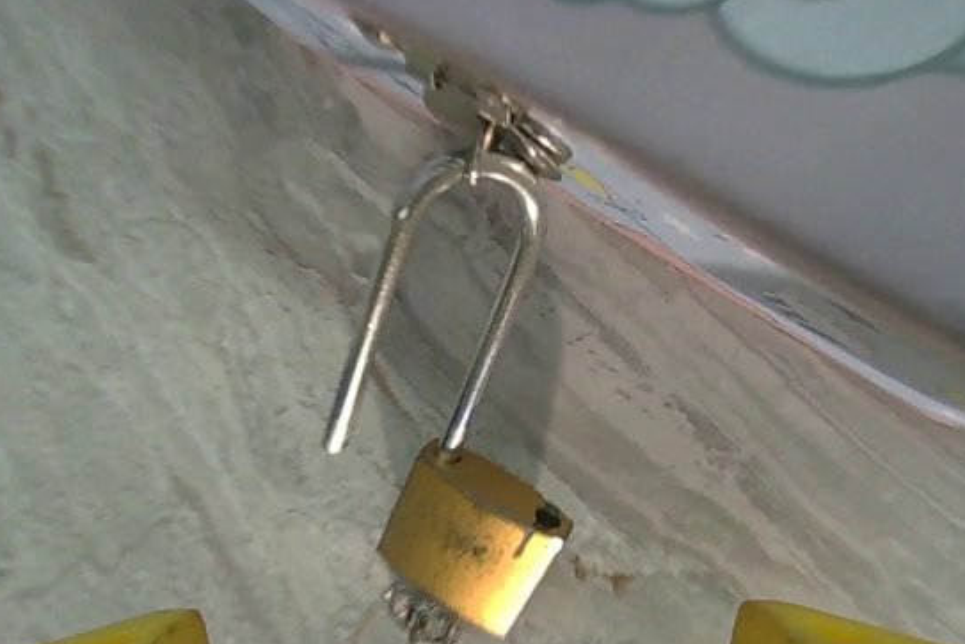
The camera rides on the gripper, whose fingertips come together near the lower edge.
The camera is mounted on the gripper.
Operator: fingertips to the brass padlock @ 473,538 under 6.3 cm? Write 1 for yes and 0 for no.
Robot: 1
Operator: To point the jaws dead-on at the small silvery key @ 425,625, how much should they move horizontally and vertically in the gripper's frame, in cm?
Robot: 0.9 to the left, then 3.4 down
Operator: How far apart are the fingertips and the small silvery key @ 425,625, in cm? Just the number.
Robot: 5.2
